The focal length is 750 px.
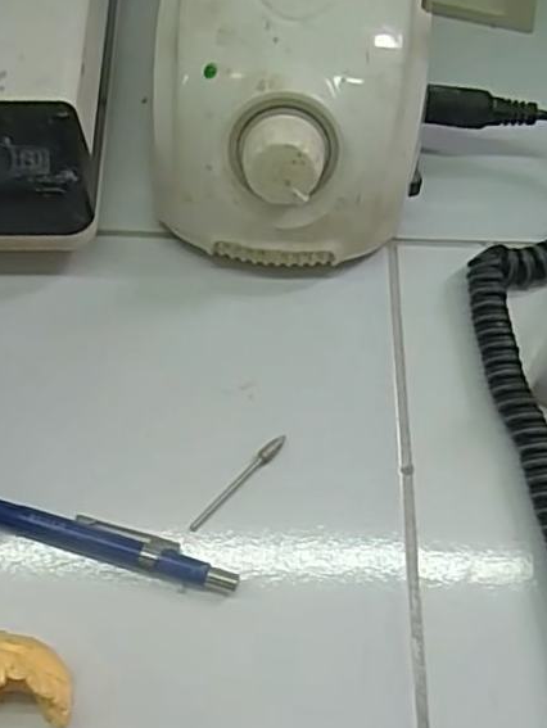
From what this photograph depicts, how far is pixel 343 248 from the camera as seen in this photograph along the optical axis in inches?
11.20

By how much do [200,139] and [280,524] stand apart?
0.137 metres

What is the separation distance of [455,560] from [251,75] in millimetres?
178

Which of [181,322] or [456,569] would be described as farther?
[181,322]

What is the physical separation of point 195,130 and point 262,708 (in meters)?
0.192

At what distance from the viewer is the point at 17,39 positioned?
258mm

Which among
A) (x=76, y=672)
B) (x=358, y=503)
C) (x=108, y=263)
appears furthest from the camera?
(x=108, y=263)

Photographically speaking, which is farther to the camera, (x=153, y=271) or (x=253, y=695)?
(x=153, y=271)

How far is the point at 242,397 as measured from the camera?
0.913 feet

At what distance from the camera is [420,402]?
28.1cm

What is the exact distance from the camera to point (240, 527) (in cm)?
25.9

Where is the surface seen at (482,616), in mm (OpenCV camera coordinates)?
(68, 82, 250)

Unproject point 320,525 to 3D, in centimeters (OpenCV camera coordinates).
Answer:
(1.6, 5.5, 26.0)

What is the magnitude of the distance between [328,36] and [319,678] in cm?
21.1

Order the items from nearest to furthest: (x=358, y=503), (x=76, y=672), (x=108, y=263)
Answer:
(x=76, y=672), (x=358, y=503), (x=108, y=263)

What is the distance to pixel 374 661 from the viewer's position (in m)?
0.243

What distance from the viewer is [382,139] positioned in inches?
10.34

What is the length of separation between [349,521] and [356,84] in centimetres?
15.0

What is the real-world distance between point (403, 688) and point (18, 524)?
135mm

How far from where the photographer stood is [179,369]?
0.921 ft

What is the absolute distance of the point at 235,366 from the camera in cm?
28.3

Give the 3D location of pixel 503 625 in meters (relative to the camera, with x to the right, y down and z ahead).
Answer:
(0.075, 0.085, 0.248)

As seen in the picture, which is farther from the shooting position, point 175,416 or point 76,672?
point 175,416
